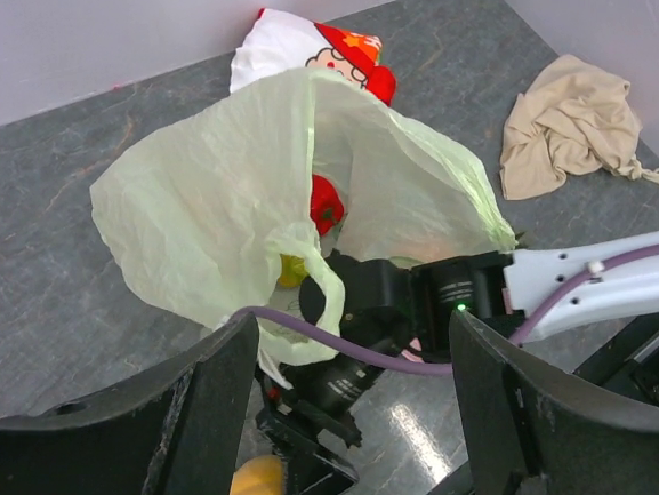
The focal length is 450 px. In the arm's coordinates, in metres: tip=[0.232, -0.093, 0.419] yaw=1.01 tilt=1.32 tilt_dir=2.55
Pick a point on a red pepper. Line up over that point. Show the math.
Red pepper: pixel (326, 206)
Spot straight below the gripper: (316, 410)
Offset right in the image ≈ 0.009 m
Offset up in the image ≈ 0.268 m
Image right, in the arm's axes = (cos(yaw), sin(yaw)) = (cos(1.01), sin(1.01)) = (0.532, 0.847)
Image up, in the arm's axes = (-sin(yaw), cos(yaw)) = (-0.847, 0.532)
Move = offset right · image right + offset up · image up = 0.009 · (0.532, 0.847) + 0.268 · (-0.847, 0.532) = (-0.222, 0.150) m
Goal = tip + move = (0.232, -0.093) + (-0.222, 0.150) = (0.010, 0.057) m
Distance to move = √((-0.222)² + 0.150²) = 0.268 m
Lined up before the move (within 0.02 m)? 0.268 ≥ 0.02, so no
